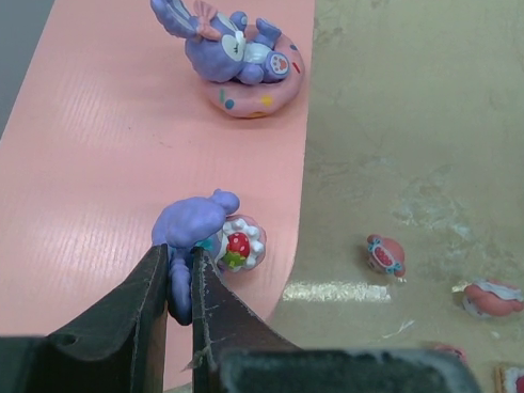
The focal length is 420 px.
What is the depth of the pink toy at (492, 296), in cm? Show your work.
Real size ≈ 4.2 cm
Opposite edges: (491, 279), (494, 316)
Apparent size = √((494 - 491)² + (316 - 279)²) = 37 px
Distance from the camera = focal length · real size / apparent size = 420 · 4.2 / 37 = 47.7 cm
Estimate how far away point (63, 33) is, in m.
0.273
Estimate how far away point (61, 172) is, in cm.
23.6
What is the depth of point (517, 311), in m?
0.469
